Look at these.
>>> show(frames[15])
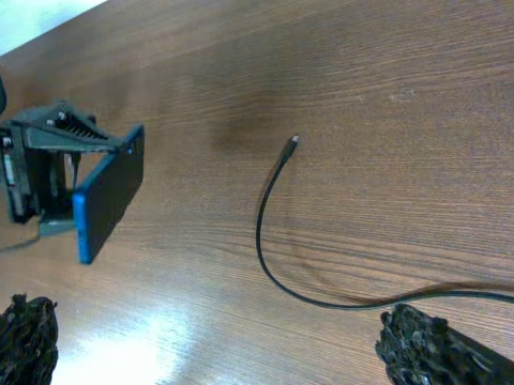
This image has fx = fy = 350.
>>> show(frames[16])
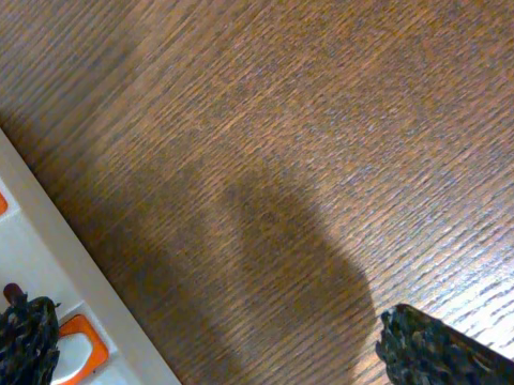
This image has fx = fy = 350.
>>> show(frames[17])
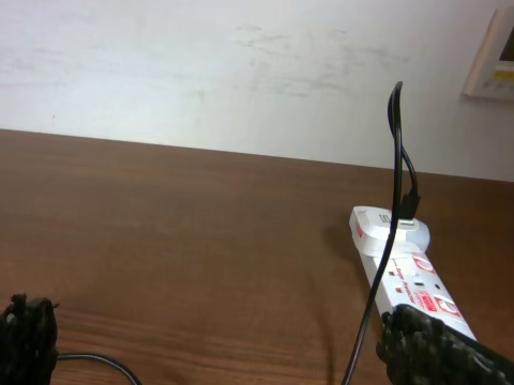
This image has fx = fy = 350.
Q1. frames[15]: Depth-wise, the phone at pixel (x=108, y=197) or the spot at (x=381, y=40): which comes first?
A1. phone at pixel (x=108, y=197)

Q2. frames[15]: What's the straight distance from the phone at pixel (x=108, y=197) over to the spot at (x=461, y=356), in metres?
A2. 0.27

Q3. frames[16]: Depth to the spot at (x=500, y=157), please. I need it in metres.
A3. 0.11

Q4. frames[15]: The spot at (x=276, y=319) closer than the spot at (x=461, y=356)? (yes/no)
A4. no

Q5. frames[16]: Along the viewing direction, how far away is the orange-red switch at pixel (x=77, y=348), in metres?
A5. 0.09

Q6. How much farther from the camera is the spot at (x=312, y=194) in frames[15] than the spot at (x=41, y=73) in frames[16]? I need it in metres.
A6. 0.24

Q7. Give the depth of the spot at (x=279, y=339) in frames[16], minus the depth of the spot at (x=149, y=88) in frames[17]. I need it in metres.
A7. -0.46

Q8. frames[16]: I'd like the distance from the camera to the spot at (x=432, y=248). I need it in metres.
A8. 0.11

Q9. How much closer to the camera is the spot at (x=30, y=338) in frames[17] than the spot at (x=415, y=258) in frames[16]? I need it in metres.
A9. 0.03

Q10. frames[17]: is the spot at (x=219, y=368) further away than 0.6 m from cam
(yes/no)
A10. no

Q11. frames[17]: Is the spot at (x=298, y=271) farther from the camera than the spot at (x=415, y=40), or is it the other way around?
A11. spot at (x=415, y=40)

